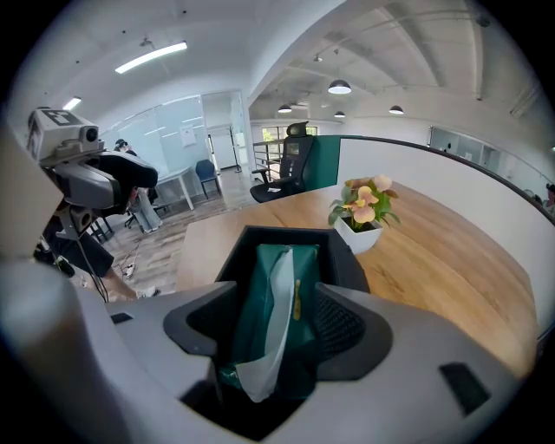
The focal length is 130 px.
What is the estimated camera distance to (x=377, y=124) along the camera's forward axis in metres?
3.848

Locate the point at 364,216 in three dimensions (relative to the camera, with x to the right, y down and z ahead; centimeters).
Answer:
(13.1, -0.4, 18.0)

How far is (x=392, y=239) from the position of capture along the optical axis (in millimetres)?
254

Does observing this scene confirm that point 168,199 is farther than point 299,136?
Yes

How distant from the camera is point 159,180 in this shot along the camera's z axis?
73.51 inches

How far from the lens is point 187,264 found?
0.242m

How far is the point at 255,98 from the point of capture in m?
2.450

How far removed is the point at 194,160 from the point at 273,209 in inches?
131.78

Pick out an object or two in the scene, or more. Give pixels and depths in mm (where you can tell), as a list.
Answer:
- green tissue pack (255,285)
- black box (346,260): 133 mm

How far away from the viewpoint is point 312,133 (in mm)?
4829

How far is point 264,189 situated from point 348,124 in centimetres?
646.0

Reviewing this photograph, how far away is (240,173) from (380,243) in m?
4.820

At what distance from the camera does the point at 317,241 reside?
0.167 meters

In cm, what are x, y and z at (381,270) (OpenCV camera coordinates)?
(18.9, 9.7, 19.6)

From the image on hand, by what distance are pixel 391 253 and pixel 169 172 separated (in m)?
3.866

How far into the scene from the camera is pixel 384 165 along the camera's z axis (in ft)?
2.060

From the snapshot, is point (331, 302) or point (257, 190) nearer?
point (331, 302)

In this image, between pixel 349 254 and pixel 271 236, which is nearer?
pixel 349 254
